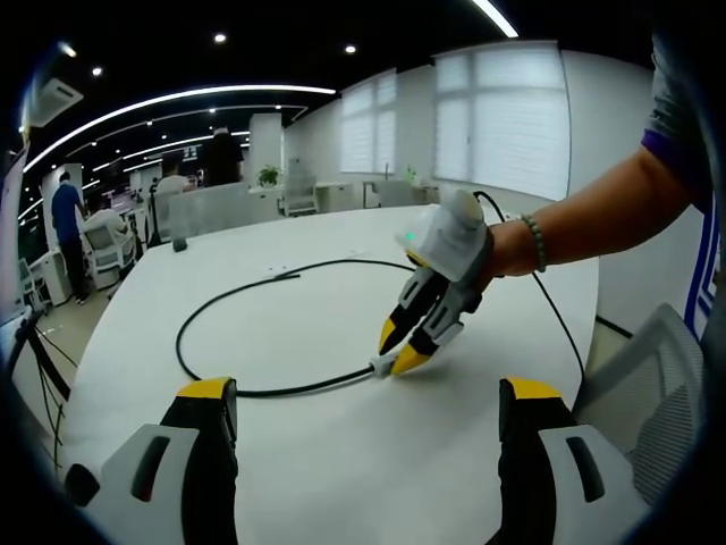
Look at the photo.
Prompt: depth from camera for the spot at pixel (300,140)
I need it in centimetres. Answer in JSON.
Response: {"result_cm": 608.2}

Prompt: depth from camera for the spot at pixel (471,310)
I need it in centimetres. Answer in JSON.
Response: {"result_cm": 22.4}

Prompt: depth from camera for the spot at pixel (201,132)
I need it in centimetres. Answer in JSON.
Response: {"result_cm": 416.7}

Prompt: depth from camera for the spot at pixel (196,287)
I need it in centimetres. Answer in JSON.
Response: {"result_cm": 45.2}

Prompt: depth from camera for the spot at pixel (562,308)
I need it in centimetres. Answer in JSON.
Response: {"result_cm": 39.4}

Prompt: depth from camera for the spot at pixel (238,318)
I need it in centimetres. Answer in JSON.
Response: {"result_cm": 36.3}

